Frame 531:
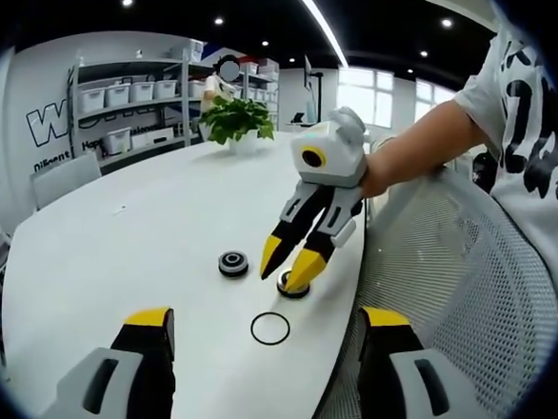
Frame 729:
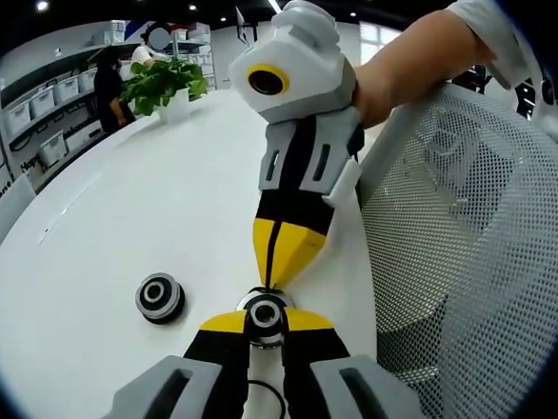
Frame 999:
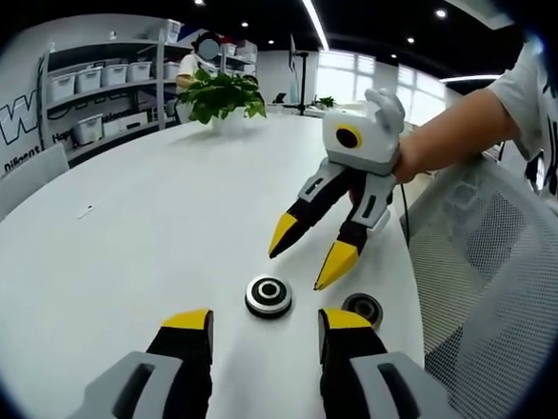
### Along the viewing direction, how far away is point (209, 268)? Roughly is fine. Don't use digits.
twenty-one centimetres

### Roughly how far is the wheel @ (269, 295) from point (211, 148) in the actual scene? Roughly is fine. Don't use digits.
fifty-eight centimetres

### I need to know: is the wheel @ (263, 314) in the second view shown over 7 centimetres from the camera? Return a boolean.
true

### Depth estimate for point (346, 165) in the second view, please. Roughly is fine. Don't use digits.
eleven centimetres

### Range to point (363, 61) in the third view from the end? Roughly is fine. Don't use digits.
three hundred ninety-eight centimetres

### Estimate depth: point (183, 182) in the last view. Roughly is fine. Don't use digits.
thirty-nine centimetres

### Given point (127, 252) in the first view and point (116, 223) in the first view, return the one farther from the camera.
point (116, 223) in the first view

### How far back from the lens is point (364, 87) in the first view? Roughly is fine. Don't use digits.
four hundred forty-nine centimetres

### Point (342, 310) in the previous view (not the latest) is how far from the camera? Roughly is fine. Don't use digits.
fourteen centimetres

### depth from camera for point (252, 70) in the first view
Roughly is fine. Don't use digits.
three hundred twenty-seven centimetres

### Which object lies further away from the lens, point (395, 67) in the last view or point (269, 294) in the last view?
point (395, 67) in the last view

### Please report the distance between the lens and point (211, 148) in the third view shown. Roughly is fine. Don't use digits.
sixty-three centimetres

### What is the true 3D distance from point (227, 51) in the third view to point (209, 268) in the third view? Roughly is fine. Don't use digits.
three hundred ninety-four centimetres

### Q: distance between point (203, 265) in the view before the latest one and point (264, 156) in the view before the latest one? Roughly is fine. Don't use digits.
eleven centimetres

